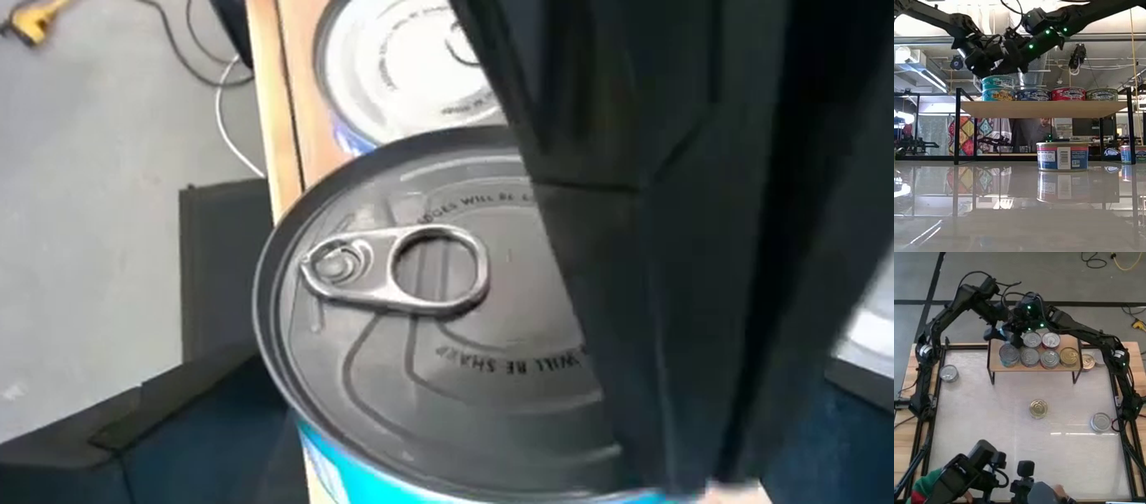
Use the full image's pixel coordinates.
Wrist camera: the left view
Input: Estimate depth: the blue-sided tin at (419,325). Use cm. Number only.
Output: 9.3
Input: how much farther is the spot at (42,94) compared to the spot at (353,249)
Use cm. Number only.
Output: 121.9
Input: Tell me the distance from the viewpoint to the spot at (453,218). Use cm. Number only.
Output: 10.4
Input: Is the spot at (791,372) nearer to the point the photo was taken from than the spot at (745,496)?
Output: yes
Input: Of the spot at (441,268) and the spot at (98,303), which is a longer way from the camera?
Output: spot at (98,303)
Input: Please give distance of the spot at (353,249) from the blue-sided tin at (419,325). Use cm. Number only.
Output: 2.0
